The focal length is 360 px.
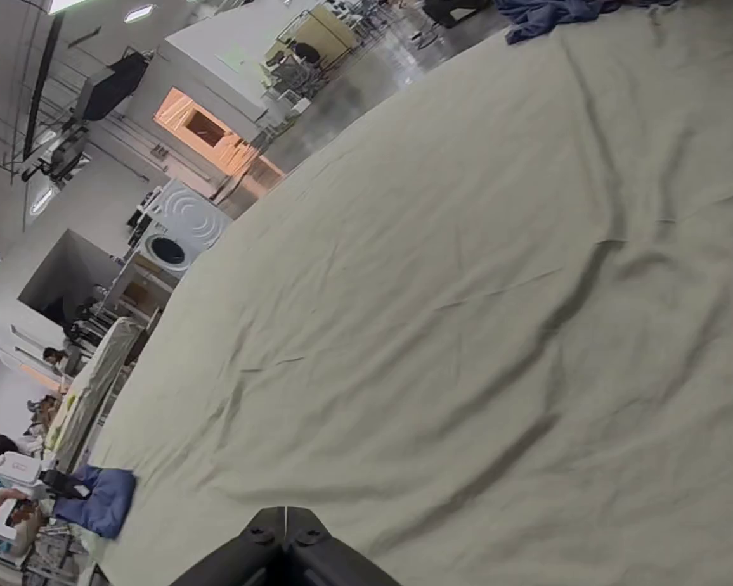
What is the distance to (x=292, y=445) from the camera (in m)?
0.327

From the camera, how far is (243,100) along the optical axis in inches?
244.93

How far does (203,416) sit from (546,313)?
0.485m

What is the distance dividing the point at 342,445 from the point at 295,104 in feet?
22.188

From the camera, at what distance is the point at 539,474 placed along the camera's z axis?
182mm

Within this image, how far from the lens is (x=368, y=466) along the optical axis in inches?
10.22

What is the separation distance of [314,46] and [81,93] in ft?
14.505

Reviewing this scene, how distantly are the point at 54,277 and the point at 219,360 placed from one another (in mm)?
7907

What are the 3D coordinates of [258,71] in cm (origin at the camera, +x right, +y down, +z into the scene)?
(-185.2, -454.9, 627.4)

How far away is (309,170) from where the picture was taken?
38.36 inches

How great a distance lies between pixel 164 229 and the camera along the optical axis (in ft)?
8.933

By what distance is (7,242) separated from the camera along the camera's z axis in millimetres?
4984

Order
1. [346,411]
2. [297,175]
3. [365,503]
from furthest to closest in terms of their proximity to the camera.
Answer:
[297,175], [346,411], [365,503]

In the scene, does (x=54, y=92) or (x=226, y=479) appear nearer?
(x=226, y=479)

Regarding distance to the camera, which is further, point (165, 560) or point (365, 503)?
point (165, 560)

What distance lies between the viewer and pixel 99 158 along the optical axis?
6.339 meters

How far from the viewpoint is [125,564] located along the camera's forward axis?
360 mm

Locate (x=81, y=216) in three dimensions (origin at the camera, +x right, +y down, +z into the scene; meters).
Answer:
(-5.729, -1.929, 5.862)

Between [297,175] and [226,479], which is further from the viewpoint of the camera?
[297,175]

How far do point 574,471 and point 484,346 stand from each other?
11.6 cm

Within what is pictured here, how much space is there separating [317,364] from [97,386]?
173.3cm

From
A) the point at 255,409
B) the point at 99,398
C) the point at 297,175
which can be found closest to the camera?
the point at 255,409

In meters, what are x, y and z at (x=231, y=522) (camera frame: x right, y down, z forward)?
(-0.132, 0.236, 0.299)
